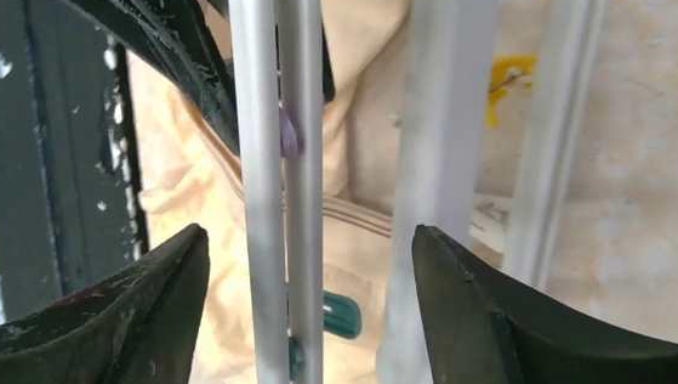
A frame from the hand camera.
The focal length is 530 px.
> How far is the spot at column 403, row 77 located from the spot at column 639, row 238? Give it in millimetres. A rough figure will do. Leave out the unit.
143
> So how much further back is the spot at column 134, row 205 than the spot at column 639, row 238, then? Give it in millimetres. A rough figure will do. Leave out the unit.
71
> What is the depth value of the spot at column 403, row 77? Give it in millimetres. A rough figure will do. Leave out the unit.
279
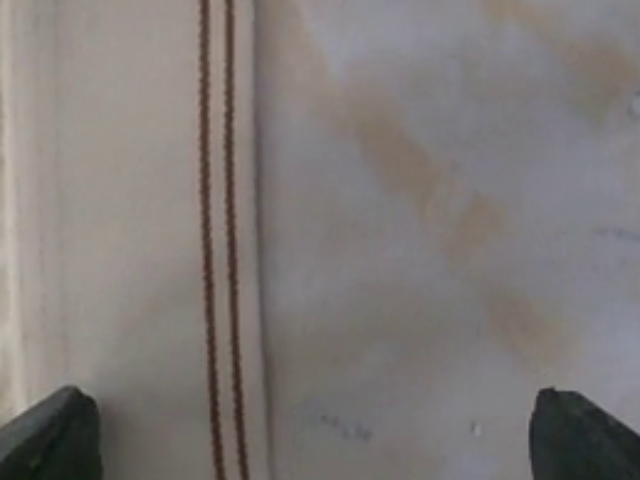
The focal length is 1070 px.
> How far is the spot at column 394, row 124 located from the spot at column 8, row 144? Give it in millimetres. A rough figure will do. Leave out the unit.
56
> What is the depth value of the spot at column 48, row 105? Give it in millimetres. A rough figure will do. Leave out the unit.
153
